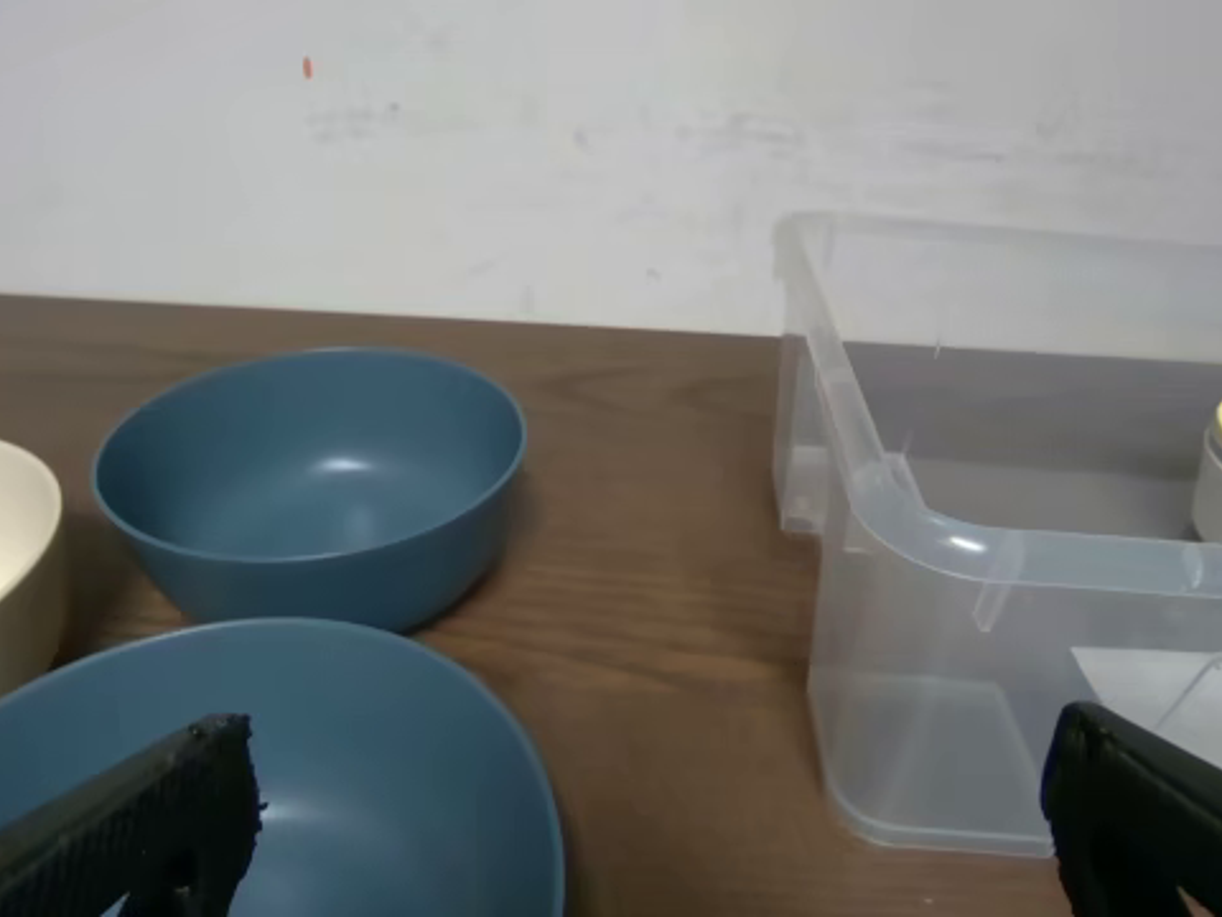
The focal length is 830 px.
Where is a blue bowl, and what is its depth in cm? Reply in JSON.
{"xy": [304, 480], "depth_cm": 40.1}
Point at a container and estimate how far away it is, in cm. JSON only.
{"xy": [1017, 360], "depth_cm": 43.9}
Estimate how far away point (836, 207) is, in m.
0.558
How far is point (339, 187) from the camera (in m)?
0.554
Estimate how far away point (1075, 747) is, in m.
0.084
